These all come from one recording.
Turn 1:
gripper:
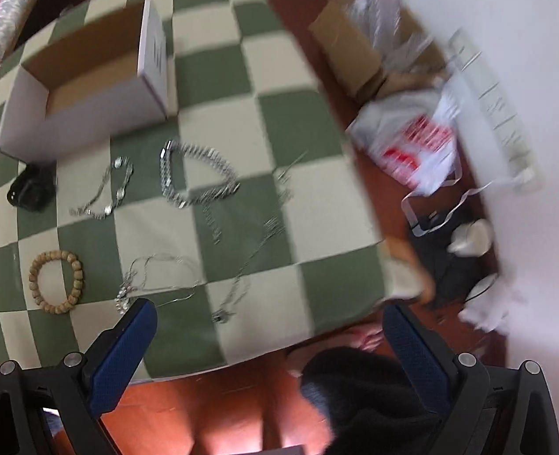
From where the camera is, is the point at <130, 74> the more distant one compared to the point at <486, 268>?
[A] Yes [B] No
[B]
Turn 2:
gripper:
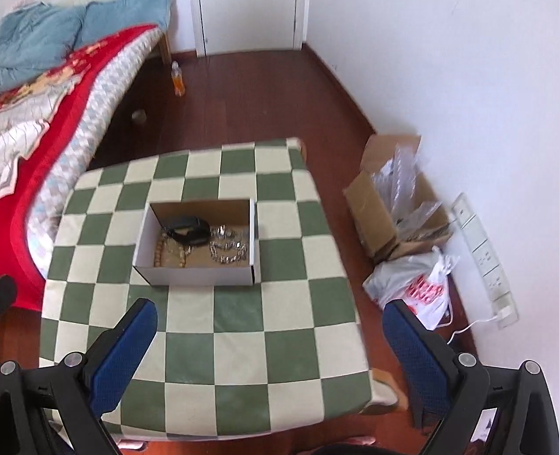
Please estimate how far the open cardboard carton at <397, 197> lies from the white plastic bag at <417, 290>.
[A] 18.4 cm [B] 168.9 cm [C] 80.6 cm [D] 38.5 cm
[D]
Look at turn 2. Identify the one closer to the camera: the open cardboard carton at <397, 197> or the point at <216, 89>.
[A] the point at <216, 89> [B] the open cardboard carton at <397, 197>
[B]
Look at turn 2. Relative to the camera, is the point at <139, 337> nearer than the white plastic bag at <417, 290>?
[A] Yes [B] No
[A]
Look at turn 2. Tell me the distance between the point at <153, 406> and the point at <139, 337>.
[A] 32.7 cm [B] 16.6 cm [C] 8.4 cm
[A]
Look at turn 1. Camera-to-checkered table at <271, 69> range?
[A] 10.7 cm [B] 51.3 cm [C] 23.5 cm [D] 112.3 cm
[C]
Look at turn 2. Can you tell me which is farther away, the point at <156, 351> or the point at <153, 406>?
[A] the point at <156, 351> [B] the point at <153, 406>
[A]
